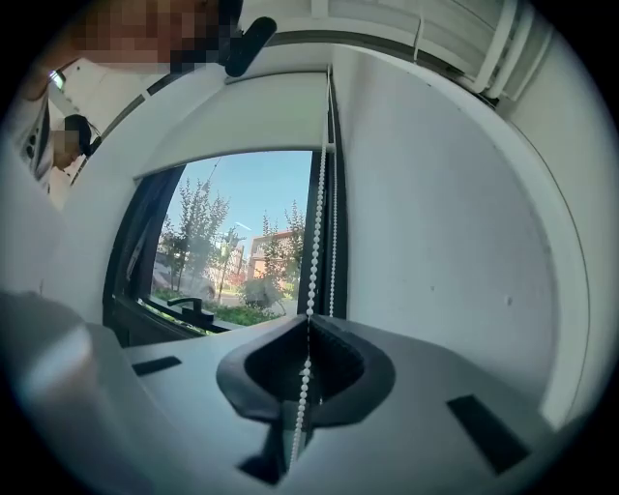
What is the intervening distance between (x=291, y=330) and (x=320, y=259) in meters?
0.206

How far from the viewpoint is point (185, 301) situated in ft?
1.012

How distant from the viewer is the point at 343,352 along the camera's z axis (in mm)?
67

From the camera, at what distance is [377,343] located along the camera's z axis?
0.062 metres

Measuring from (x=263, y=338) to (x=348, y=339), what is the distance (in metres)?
0.044

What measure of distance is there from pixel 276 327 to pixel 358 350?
0.048 meters

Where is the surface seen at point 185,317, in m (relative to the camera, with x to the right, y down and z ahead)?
(-0.375, 0.215, 0.333)

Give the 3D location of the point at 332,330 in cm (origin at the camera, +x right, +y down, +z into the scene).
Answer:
(1.3, 4.9, 7.8)

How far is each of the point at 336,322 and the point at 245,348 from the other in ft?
0.186

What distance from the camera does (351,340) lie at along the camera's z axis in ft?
0.219

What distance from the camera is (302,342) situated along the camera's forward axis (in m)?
0.090

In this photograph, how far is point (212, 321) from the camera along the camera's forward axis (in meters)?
0.344

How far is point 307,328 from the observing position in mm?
93

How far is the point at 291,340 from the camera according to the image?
8.0 cm

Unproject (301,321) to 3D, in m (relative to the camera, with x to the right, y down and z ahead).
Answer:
(-0.006, 0.050, 0.090)

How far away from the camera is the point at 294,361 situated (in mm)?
82
